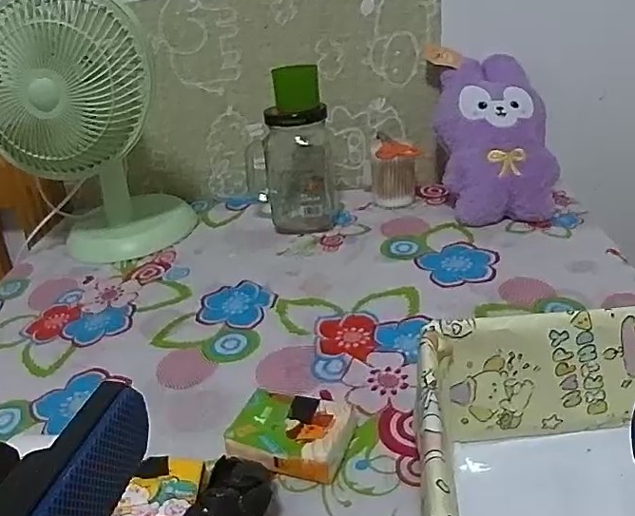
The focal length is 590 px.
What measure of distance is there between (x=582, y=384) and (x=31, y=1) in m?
0.59

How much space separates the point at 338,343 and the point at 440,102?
367 millimetres

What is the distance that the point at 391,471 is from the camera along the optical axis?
35.0 centimetres

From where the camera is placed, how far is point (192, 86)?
76.5cm

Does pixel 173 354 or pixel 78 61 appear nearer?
pixel 173 354

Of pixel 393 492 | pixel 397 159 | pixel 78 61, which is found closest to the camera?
pixel 393 492

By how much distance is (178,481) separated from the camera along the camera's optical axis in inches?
12.94

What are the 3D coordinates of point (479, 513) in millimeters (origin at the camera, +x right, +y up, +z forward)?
(88, -146, 300)

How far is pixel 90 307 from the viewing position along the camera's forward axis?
57.7cm

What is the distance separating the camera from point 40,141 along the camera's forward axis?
0.57m

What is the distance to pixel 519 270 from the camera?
55.6 centimetres

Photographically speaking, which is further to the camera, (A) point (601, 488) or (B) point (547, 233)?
(B) point (547, 233)

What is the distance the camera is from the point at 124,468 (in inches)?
4.04

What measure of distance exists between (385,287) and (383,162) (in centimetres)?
20.4

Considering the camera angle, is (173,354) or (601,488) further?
(173,354)

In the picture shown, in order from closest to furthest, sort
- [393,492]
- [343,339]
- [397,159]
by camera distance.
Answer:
[393,492]
[343,339]
[397,159]

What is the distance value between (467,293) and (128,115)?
0.39 metres

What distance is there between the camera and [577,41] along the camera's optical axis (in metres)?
0.70

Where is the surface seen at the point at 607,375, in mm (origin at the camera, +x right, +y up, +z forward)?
(170, -72, 312)

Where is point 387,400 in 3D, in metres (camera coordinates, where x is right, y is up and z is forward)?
(0.049, -0.103, 0.412)

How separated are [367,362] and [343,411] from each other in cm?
8.6

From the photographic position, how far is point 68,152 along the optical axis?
58.1 centimetres

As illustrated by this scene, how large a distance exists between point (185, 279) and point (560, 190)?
49.0 cm
